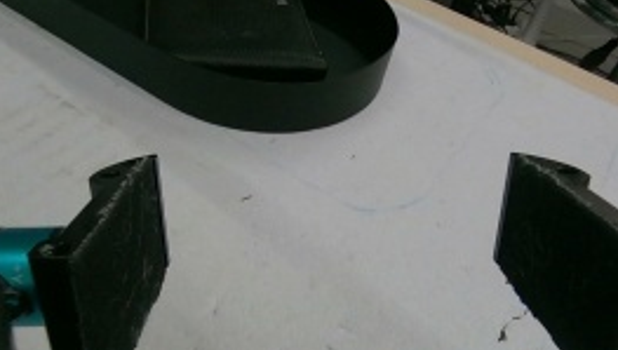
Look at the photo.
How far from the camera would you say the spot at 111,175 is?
Approximately 97 mm.
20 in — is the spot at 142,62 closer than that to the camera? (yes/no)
Yes.
